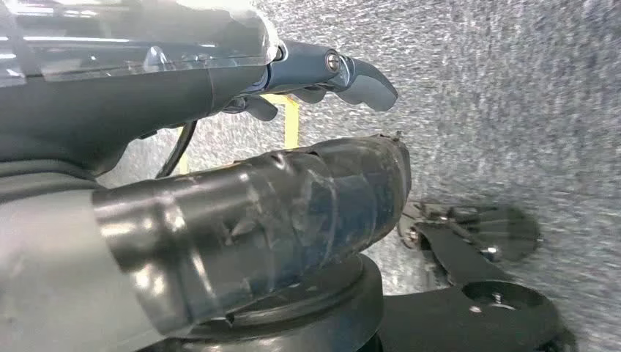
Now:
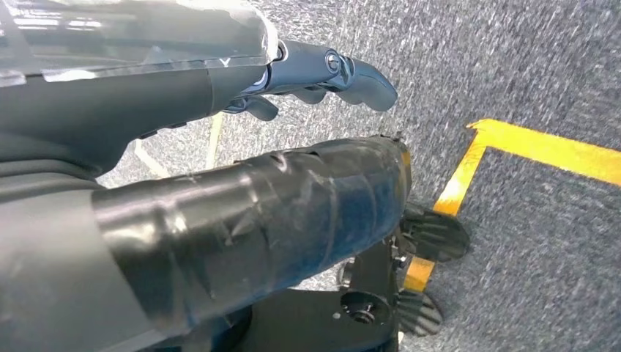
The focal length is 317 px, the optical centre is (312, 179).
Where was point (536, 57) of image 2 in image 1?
out of view
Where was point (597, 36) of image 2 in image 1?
out of view
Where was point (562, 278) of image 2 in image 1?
out of view
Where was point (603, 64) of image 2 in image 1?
out of view
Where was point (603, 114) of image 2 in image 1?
out of view
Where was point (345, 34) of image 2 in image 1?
out of view
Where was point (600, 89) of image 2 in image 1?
out of view
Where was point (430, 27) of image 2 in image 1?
out of view
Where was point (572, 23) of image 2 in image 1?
out of view
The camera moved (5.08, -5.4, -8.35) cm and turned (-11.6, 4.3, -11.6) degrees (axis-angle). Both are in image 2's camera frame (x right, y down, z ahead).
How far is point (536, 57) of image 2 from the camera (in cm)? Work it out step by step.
Same point in image 1: out of view, so can't triangulate
Estimated depth ≈ 20.3 cm
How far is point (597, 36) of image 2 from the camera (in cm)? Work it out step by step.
Same point in image 1: out of view, so can't triangulate
Estimated depth ≈ 18.2 cm
